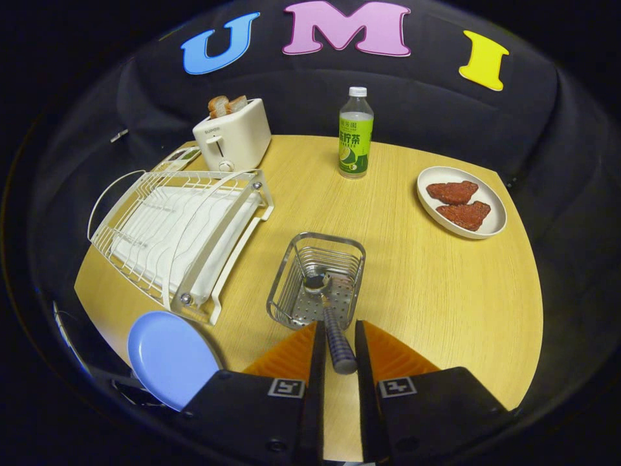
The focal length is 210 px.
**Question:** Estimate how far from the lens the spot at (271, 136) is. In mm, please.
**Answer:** 586 millimetres

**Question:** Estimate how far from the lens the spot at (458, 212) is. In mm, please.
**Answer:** 303 millimetres

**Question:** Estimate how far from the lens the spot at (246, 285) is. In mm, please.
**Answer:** 275 millimetres

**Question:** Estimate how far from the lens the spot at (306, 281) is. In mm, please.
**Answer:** 252 millimetres

